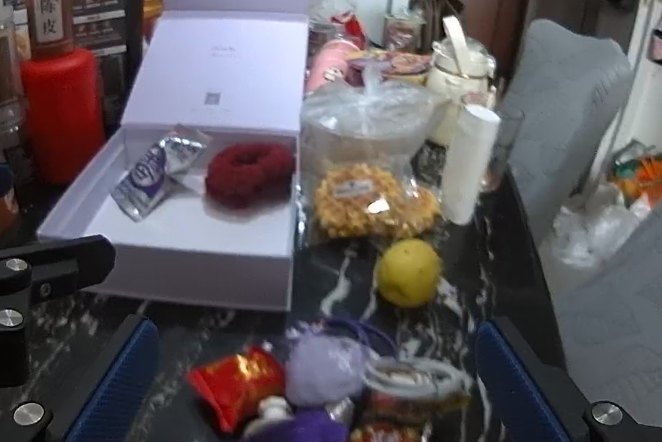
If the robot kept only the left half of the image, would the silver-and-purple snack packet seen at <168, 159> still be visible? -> yes
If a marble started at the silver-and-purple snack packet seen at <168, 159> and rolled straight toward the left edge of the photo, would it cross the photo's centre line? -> no
